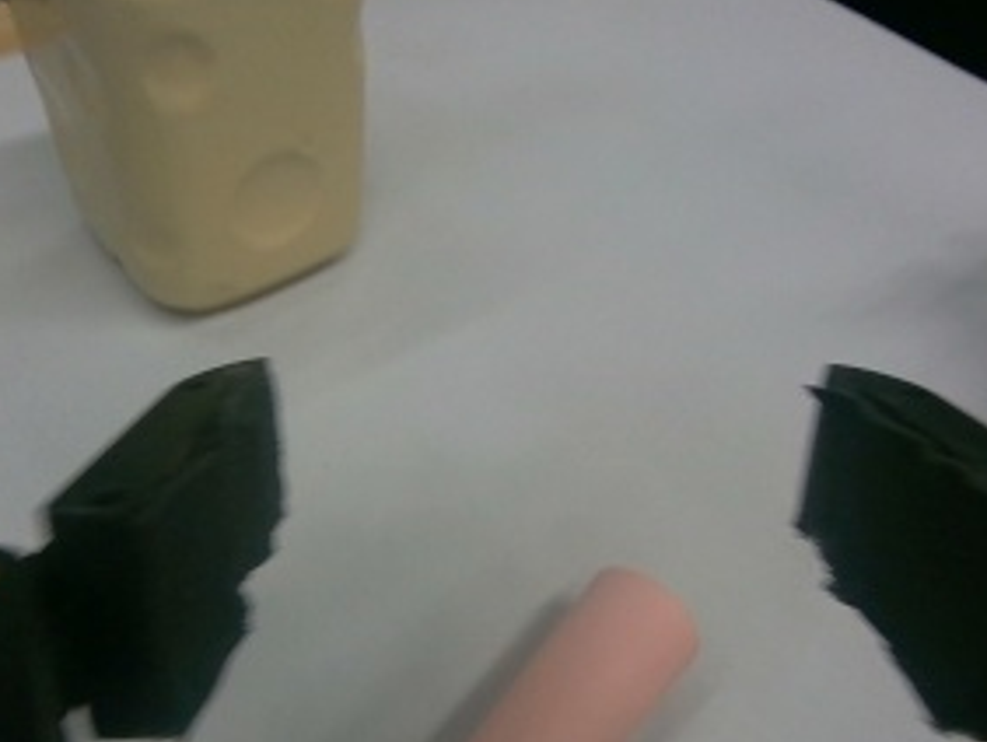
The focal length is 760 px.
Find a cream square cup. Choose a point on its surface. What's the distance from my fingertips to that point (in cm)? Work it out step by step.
Where the fingertips would meet: at (537, 436), depth: about 11.4 cm
Cream square cup: at (197, 61), depth: about 18.7 cm
Ahead = object depth - fingertip depth = 18.7 - 11.4 = 7.3 cm
Right of the fingertips: about -7.8 cm
Down from the fingertips: about -8.8 cm
Total distance = sqrt(ahead^2 + right^2 + down^2) = sqrt(7.3^2 + (-7.8)^2 + (-8.8)^2) = 13.8 cm
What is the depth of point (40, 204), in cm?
28.0
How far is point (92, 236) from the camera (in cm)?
27.3
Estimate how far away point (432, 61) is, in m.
0.380
